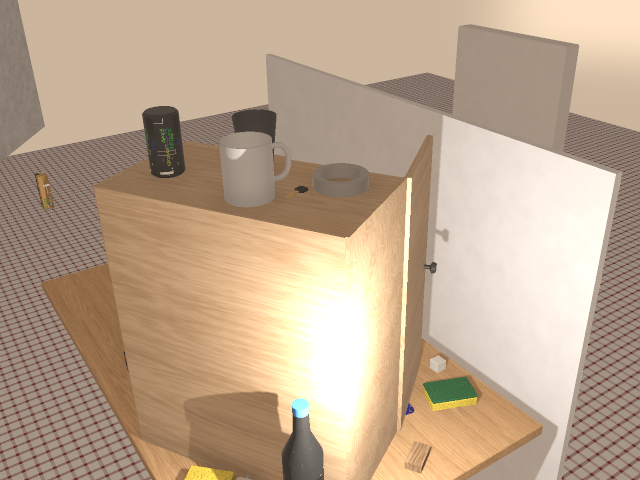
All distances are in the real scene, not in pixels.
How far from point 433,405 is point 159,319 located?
26.63 inches

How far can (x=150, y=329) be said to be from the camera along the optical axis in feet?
4.387

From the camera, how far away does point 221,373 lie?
1.298 meters

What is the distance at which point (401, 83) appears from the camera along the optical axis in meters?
7.093

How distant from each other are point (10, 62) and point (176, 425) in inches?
192.37

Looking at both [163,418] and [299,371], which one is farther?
[163,418]

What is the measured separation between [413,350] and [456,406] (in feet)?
0.562

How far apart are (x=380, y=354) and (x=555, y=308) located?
470mm

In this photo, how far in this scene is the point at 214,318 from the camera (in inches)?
48.83

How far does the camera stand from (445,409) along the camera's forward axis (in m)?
1.588

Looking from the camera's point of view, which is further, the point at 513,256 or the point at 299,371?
the point at 513,256

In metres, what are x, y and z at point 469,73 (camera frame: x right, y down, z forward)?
(0.627, -0.698, 2.820)

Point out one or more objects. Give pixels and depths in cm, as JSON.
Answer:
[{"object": "sponge", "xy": [449, 393], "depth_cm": 159.6}]

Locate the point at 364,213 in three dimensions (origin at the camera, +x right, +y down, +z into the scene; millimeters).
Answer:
(73, -44, 1109)

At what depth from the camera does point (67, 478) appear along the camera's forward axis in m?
2.377

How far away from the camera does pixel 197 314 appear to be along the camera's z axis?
125.6cm

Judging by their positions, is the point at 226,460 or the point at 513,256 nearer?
the point at 226,460

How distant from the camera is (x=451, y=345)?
1.873 meters
